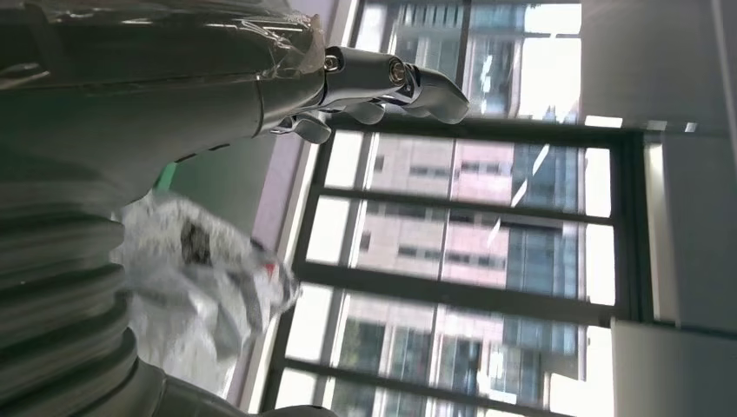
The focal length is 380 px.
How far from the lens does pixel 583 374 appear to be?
2.019 metres
